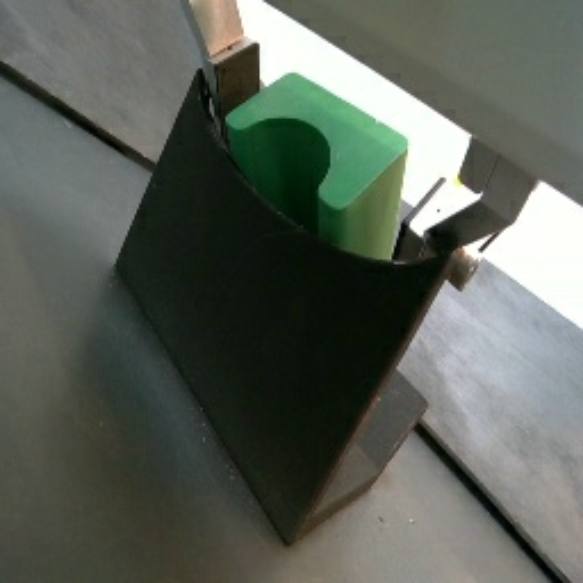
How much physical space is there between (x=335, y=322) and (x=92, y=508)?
0.221 feet

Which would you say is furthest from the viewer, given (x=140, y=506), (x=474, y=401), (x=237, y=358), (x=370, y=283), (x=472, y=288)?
(x=472, y=288)

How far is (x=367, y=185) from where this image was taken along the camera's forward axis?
0.351 feet

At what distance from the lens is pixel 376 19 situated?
0.305 ft

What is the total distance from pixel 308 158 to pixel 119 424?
0.091 m

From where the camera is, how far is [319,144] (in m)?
0.125

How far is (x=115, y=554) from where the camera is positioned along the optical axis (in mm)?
67

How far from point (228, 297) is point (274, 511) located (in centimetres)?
5.4

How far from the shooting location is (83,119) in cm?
31.7

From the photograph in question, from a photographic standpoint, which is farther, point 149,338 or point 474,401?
point 474,401

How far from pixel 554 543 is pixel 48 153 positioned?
0.384 m

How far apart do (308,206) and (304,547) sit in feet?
0.300

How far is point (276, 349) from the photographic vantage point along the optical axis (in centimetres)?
11.2

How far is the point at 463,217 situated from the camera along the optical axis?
122 millimetres

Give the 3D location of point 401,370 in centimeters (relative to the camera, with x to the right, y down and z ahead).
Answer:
(10.5, 5.1, 32.0)

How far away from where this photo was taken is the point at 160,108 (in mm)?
392

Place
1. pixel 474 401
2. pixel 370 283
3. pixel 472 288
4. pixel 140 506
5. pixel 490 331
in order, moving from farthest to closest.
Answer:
pixel 472 288 → pixel 490 331 → pixel 474 401 → pixel 370 283 → pixel 140 506

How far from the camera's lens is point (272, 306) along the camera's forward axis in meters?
0.114

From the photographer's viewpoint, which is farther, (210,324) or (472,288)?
(472,288)

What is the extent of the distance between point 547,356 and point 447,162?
27.2cm

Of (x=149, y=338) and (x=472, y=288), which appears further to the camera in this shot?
(x=472, y=288)

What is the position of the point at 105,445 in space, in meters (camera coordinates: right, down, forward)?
(-0.043, 0.027, 0.084)

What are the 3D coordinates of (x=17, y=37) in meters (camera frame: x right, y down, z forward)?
(-0.208, -0.149, 0.275)
